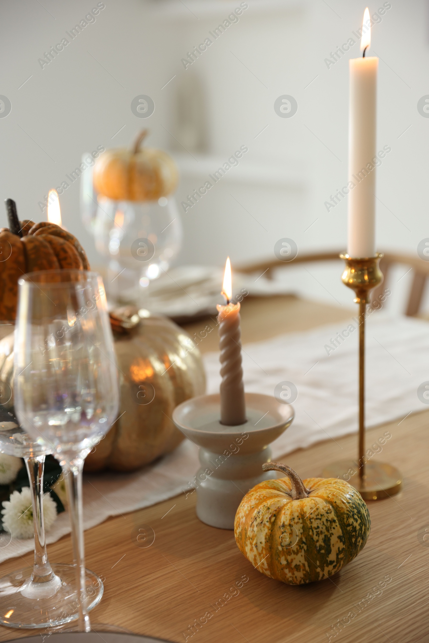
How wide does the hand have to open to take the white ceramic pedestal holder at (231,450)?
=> 8.6 cm.
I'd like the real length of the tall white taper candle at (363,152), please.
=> 19.5 cm.
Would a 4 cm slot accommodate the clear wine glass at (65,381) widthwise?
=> No.
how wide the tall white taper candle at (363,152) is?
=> 2.0 cm.
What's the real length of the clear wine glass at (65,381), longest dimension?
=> 20.9 cm.
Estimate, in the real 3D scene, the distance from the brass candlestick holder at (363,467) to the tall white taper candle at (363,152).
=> 25.6 cm.
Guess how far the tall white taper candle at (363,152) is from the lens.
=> 77.5 cm.
